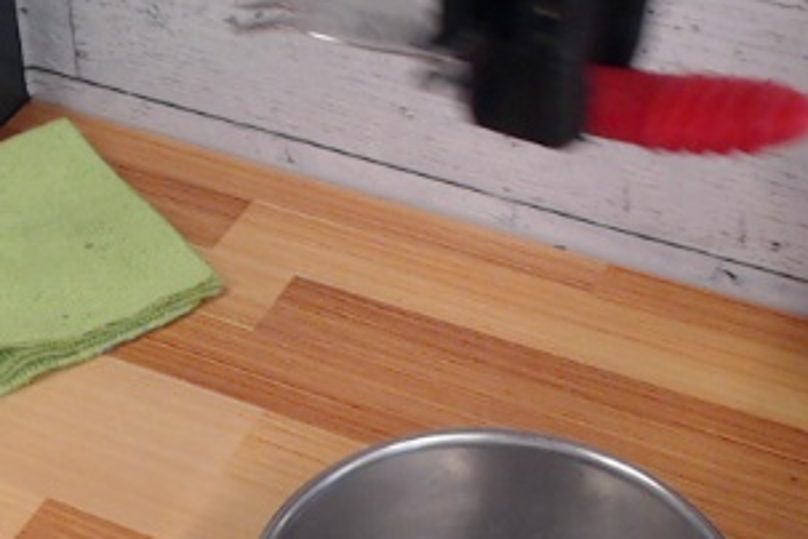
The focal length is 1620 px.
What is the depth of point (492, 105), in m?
0.361
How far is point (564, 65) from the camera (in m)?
0.331
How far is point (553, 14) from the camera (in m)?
0.321
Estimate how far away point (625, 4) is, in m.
0.358
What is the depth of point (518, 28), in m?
0.324
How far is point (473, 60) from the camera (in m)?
0.310
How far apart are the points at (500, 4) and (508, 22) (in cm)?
0.4
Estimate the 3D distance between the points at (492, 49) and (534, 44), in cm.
1.8
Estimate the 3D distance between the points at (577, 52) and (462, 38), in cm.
3.4
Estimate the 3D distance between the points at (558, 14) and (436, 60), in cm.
2.8
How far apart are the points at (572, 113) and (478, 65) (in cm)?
4.0
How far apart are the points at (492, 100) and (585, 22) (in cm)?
3.5
